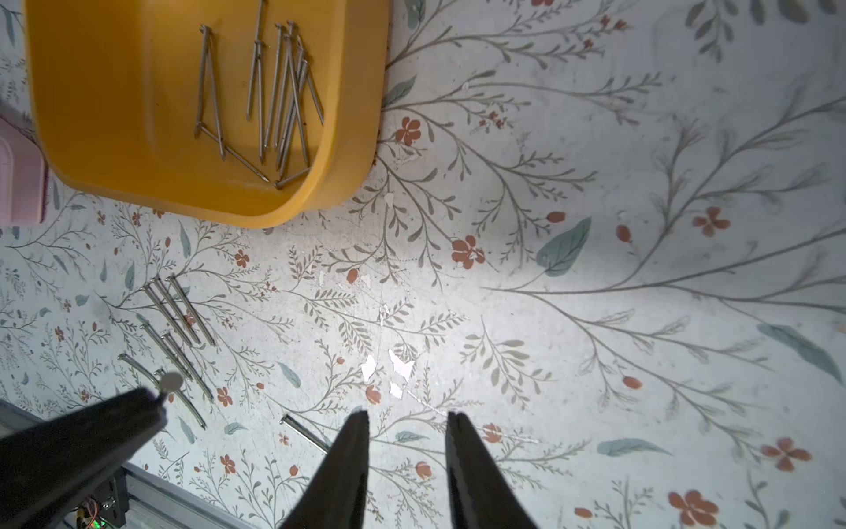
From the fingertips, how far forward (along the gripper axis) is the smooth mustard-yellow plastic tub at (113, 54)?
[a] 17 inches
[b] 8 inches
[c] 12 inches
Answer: [b] 8 inches
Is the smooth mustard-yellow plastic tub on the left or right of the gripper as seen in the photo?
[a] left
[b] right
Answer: [a] left
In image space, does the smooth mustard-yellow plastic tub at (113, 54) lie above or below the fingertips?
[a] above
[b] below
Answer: [a] above
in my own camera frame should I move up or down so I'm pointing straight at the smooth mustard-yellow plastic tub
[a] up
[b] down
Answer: [a] up
